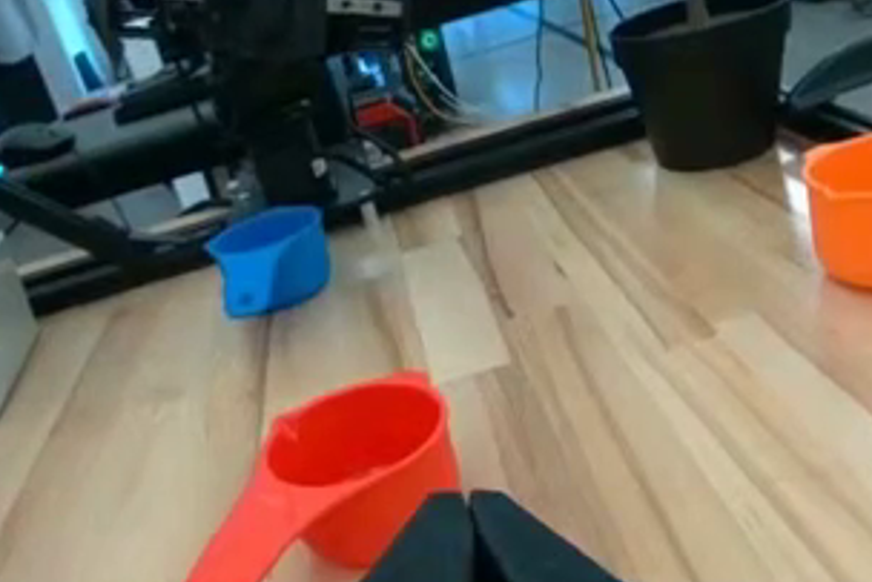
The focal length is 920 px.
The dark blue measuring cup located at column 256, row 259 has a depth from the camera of 598 mm.
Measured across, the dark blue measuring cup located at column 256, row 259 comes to 74 mm.
